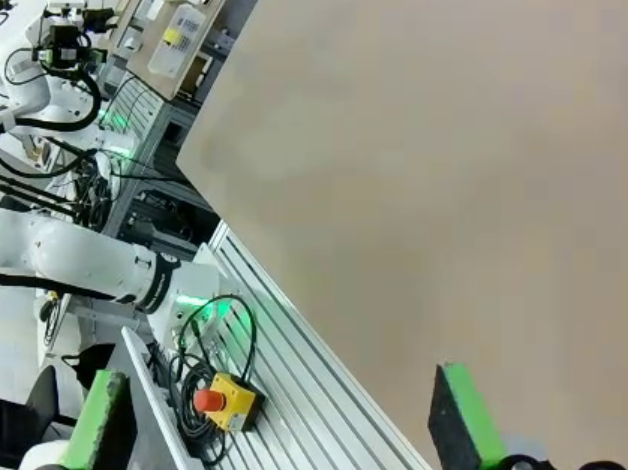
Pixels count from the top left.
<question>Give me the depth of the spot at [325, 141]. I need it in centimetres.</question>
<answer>73.4</answer>
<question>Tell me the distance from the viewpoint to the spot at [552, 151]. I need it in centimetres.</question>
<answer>45.2</answer>
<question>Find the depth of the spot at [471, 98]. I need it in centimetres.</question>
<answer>54.6</answer>
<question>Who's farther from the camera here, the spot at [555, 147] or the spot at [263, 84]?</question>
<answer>spot at [263, 84]</answer>
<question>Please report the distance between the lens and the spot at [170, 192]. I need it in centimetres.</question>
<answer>220.0</answer>
